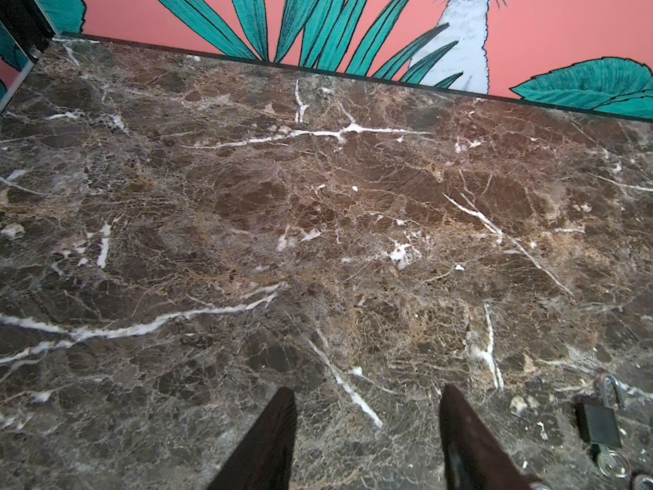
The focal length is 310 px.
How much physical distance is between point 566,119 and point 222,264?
51.4 centimetres

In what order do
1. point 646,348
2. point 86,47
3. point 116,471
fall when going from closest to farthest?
1. point 116,471
2. point 646,348
3. point 86,47

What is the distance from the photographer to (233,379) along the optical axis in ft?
0.844

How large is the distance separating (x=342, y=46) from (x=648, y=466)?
0.530m

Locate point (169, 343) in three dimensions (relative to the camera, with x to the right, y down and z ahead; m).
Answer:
(-0.120, 0.071, 0.265)

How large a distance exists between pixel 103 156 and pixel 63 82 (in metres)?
0.111

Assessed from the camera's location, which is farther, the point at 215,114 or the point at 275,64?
the point at 275,64

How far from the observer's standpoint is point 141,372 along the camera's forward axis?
10.08 inches

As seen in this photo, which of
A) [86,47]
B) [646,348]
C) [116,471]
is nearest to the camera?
[116,471]

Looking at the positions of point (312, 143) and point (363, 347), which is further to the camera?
point (312, 143)

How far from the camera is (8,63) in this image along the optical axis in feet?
1.314

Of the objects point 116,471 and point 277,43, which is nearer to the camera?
point 116,471

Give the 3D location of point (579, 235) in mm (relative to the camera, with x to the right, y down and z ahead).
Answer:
(304, -10, 338)

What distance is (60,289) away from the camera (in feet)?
0.907

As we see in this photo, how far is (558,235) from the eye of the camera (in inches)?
13.19

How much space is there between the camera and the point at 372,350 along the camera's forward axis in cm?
27.2

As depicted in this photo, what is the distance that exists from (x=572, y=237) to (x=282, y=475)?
399mm

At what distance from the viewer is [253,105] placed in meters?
0.376

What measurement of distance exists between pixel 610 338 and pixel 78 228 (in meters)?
0.515

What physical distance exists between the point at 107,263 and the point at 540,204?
456 millimetres

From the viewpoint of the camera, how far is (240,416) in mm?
248

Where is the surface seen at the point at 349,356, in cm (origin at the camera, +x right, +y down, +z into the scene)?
(2.1, 8.8, 26.9)

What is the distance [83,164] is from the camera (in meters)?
0.325
